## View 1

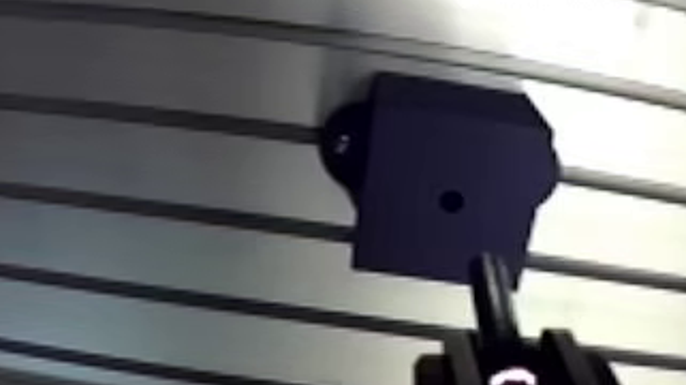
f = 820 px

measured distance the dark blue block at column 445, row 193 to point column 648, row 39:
13.7 centimeters
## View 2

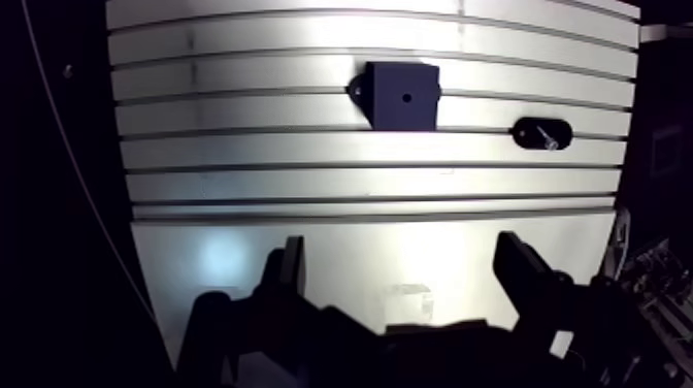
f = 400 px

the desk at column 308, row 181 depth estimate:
53.2 centimeters
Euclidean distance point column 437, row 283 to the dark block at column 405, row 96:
31.0 centimeters
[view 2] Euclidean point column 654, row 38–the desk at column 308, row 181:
184.4 centimeters
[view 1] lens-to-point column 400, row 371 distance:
45.1 centimeters
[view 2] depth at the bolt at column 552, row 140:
47.4 centimeters
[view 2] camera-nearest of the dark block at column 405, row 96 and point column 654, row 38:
the dark block at column 405, row 96
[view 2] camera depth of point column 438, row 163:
53.2 centimeters
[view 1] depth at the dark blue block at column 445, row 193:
34.5 centimeters
